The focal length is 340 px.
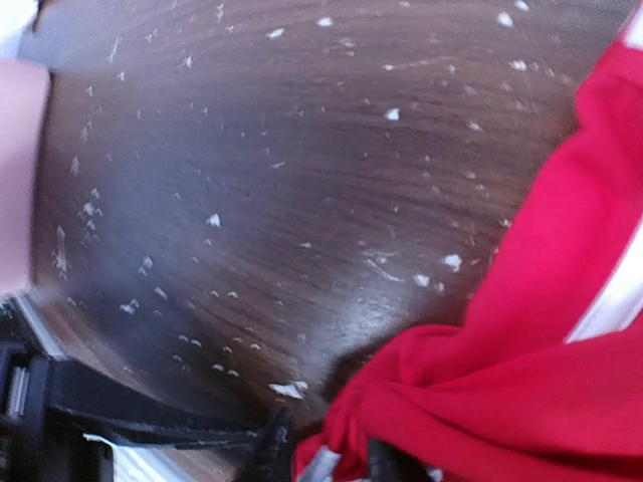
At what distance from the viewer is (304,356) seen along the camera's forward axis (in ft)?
0.355

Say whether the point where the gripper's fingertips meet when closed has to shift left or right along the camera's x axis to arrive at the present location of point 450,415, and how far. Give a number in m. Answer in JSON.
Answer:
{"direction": "right", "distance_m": 0.028}

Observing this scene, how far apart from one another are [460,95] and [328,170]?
4.3 centimetres

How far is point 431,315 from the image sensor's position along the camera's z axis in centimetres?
8.8

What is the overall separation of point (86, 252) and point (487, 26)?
0.228 meters

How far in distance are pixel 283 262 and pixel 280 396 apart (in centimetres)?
5.0

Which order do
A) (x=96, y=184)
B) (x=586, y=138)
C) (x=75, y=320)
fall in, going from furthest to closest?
(x=75, y=320), (x=96, y=184), (x=586, y=138)

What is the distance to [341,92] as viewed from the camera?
94mm

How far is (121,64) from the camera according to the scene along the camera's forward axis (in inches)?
5.82

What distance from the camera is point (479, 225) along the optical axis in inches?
3.18

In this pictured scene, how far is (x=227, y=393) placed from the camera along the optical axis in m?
0.128

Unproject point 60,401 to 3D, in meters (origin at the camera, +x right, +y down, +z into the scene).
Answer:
(-0.087, 0.053, 0.079)

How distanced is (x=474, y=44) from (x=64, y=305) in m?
0.295

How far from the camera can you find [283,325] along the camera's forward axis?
0.111 metres

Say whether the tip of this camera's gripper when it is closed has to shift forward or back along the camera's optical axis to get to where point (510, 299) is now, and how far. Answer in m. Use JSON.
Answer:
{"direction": "back", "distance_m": 0.022}

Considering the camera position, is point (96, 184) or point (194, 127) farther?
point (96, 184)

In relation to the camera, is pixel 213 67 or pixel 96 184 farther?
pixel 96 184

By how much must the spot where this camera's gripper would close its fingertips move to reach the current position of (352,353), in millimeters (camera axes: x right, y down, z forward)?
(6, -20, 8)

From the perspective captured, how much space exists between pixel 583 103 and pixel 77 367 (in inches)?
6.60

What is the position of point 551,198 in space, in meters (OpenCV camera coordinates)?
(0.050, -0.009, 0.065)

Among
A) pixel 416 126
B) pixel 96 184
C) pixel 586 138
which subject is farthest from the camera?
pixel 96 184

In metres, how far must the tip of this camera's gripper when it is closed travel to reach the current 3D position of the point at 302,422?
0.025

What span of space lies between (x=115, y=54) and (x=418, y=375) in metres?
0.215

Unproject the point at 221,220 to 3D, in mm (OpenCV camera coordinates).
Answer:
(-38, -7, 119)

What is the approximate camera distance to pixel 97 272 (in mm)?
171

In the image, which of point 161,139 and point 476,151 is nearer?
point 476,151

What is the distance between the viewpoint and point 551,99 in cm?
6.8
